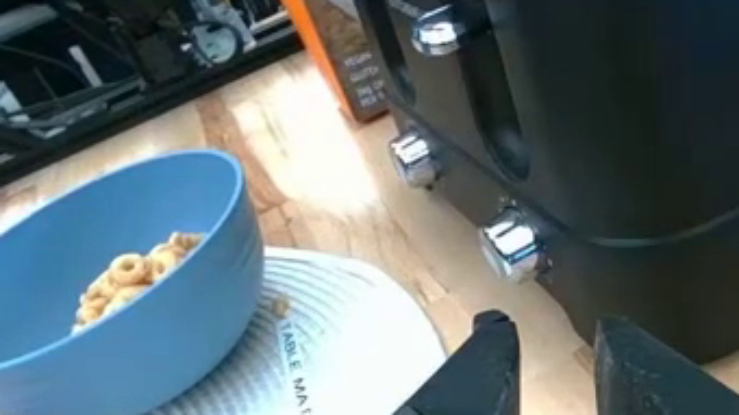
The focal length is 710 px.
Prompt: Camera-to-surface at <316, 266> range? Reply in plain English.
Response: Around 392 mm.

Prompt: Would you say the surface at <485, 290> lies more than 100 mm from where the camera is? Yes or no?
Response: Yes.

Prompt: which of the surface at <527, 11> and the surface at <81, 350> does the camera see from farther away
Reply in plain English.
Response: The surface at <81, 350>, it's more distant.

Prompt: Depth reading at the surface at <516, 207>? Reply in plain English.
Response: I'd estimate 275 mm.

